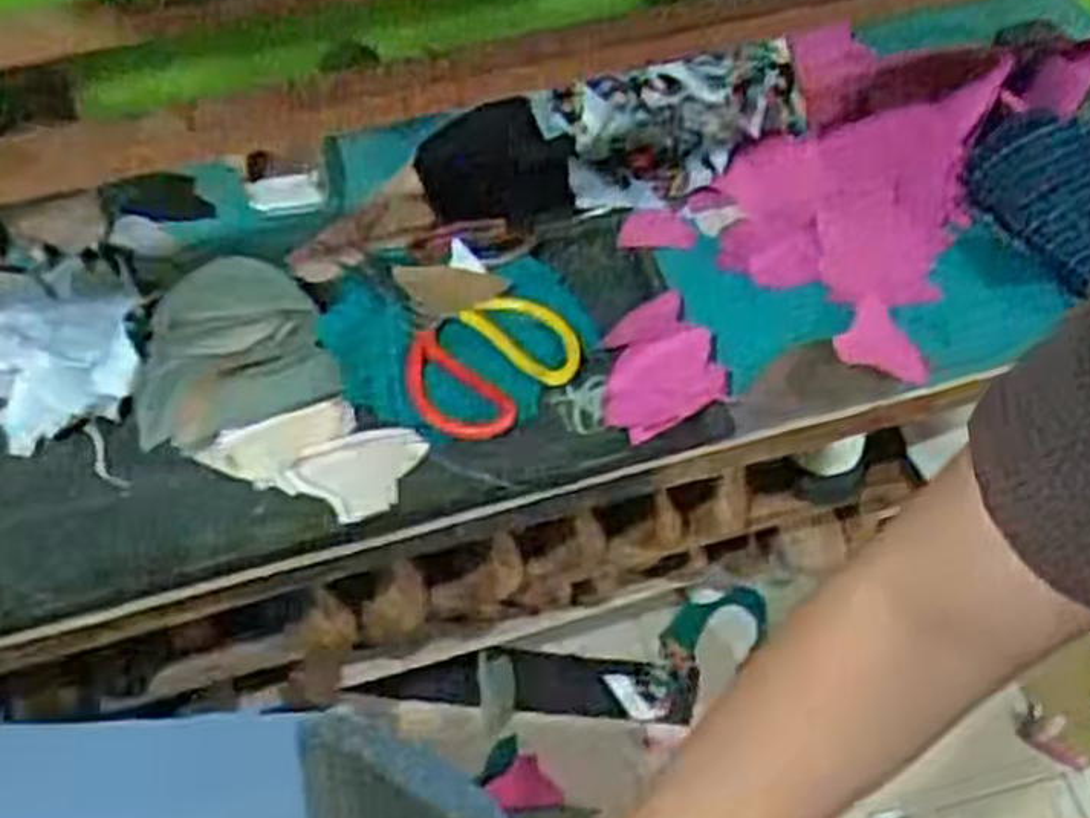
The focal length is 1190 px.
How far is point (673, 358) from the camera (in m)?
0.848
